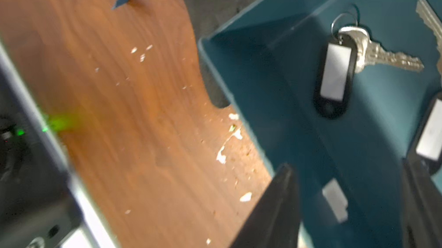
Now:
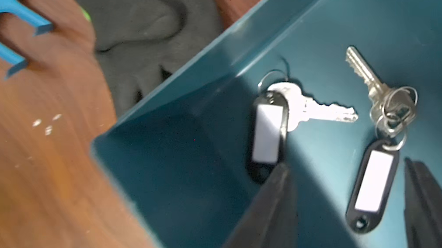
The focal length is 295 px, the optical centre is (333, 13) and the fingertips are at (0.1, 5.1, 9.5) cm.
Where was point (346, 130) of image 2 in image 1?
[411, 78]
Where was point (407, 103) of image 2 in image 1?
out of view
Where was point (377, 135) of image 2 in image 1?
out of view
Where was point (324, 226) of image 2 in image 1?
[384, 168]
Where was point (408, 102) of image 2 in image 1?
out of view
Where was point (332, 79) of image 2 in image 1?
[400, 28]
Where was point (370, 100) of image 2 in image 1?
[439, 51]
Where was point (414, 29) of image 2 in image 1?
out of view
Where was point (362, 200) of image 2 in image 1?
[422, 147]
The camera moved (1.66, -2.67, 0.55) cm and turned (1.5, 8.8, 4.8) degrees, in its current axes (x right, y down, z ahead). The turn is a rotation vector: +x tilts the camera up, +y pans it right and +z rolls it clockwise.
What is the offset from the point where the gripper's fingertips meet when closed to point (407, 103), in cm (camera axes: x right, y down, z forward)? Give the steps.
Match in image 1: out of view, so can't triangulate
Depth by eye ≈ 18.1 cm
Right of the camera ≈ 4.5 cm
Down from the camera ≈ 5.2 cm
From the fingertips = (right, down, depth) − fingertips = (4.5, 5.2, 18.1) − (0.1, 5.1, 9.5) = (4.4, 0.1, 8.6) cm
Between the fingers? no
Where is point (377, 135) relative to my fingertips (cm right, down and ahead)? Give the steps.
Match in image 1: out of view, so can't triangulate
Depth by eye ≈ 18.1 cm
Right of the camera ≈ 2.7 cm
Down from the camera ≈ 7.0 cm
From the fingertips = (right, down, depth) − fingertips = (2.7, 7.0, 18.1) − (0.1, 5.1, 9.5) = (2.6, 1.9, 8.6) cm
Between the fingers? no
